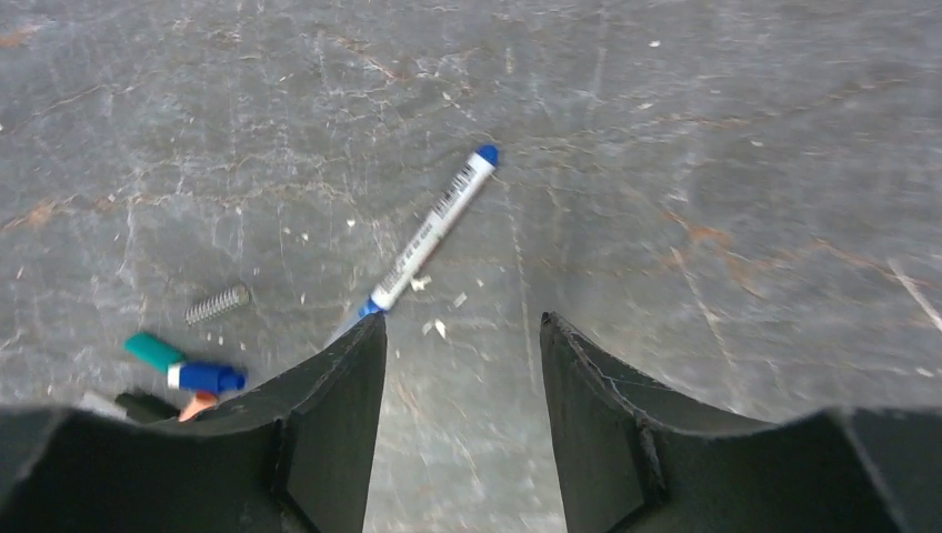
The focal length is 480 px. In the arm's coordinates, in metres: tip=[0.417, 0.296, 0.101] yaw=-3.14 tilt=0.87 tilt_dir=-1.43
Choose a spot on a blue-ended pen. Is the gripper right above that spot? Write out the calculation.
Blue-ended pen: pixel (469, 180)
Going straight down, the gripper lands at: (494, 296)
Error right in the image ~ -0.011 m
Error up in the image ~ 0.056 m
Image right, in the arm's axes = (cos(yaw), sin(yaw)) = (cos(-3.14), sin(-3.14)) = (-1.000, -0.002)
Image up, in the arm's axes = (-sin(yaw), cos(yaw)) = (0.002, -1.000)
Move = error right * image right + error up * image up = -0.011 * (-1.000, -0.002) + 0.056 * (0.002, -1.000) = (0.011, -0.056) m
Goal = tip + move = (0.417, 0.296) + (0.011, -0.056) = (0.428, 0.240) m
Length of the move = sqrt(0.011**2 + (-0.056)**2) = 0.057 m
Lined up (within 0.02 m)? 0.057 >= 0.02, so no
